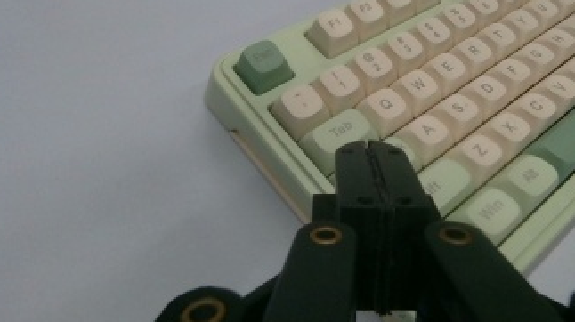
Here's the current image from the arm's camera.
1. Would a 3 cm slot accommodate the green Esc key near [264, 70] widthwise? Format: JSON
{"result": true}
